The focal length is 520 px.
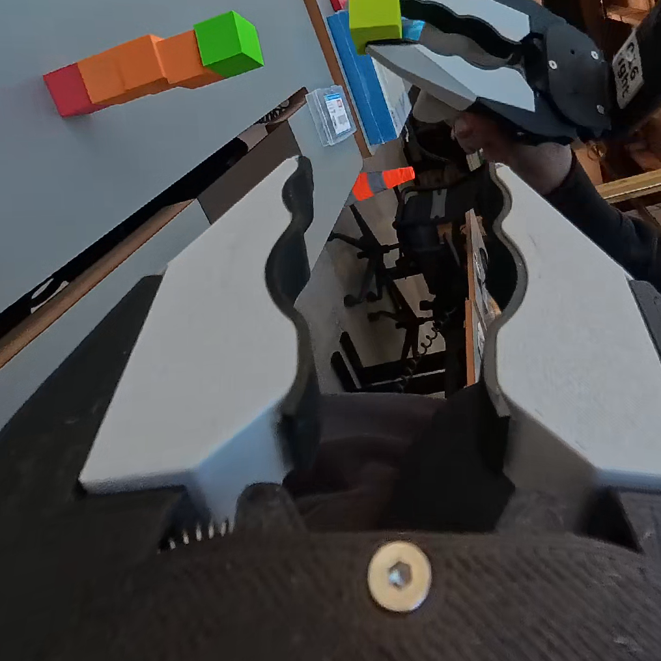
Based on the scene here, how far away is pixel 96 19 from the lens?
1.174 ft

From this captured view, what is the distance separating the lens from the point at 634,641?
5.0 centimetres

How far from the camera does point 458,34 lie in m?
0.28

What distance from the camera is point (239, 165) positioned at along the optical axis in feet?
1.67

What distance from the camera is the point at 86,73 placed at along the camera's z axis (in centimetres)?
30.5

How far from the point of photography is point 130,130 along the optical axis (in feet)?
1.23

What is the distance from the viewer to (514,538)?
0.06 metres

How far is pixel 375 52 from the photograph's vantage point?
25.1 cm

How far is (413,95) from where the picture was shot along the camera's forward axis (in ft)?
4.06
